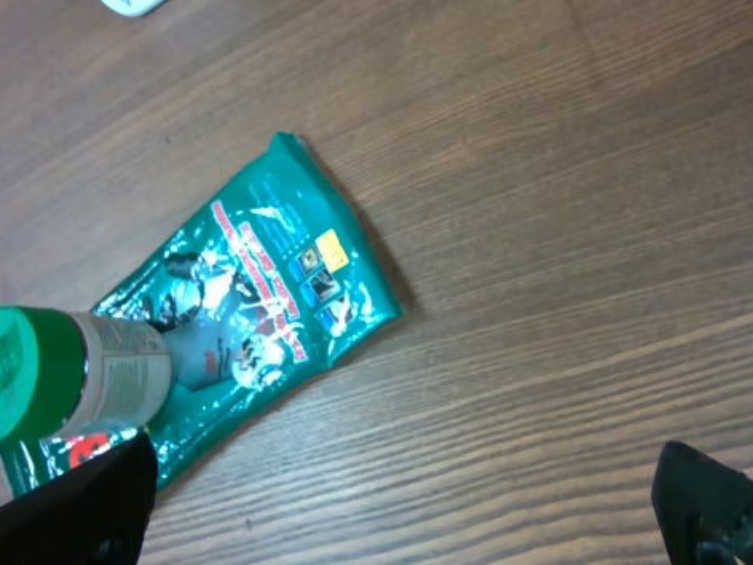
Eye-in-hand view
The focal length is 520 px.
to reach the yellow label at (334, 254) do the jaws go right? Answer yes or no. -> No
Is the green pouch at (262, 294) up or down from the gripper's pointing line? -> Down
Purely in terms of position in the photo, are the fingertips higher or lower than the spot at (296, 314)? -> Lower
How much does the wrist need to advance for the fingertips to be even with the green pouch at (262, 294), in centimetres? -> 18.6 centimetres
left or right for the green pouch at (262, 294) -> Left
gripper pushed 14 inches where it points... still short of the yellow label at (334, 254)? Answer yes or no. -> No
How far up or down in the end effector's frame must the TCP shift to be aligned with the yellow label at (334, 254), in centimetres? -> 3.2 centimetres down
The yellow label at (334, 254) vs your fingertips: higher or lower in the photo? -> Higher
